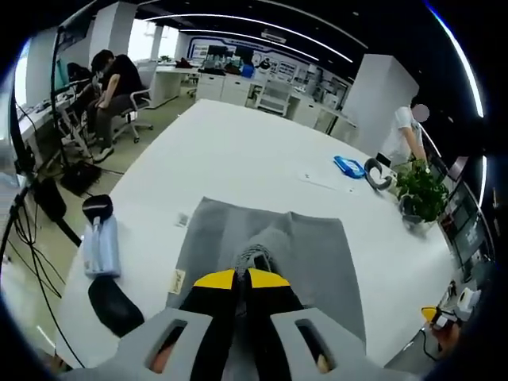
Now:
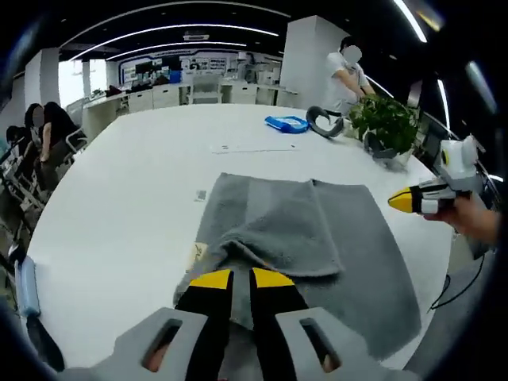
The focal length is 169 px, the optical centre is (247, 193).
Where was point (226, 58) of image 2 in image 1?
[296, 66]
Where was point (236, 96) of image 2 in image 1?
[301, 110]
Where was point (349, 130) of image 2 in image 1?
[393, 186]
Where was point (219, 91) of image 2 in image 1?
[287, 100]
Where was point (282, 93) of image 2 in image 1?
[342, 121]
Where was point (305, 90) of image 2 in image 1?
[364, 127]
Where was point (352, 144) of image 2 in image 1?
[390, 199]
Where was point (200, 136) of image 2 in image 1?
[286, 156]
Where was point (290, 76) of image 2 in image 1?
[353, 107]
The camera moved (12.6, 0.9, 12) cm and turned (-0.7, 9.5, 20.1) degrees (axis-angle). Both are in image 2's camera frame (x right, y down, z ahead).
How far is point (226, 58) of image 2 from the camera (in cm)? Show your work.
Same point in image 1: (296, 66)
Lens distortion: too large to triangulate
Depth by eye ~ 444.8 cm
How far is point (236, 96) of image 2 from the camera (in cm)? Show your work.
Same point in image 1: (301, 110)
Lens distortion: too large to triangulate
Depth by eye ~ 235.9 cm
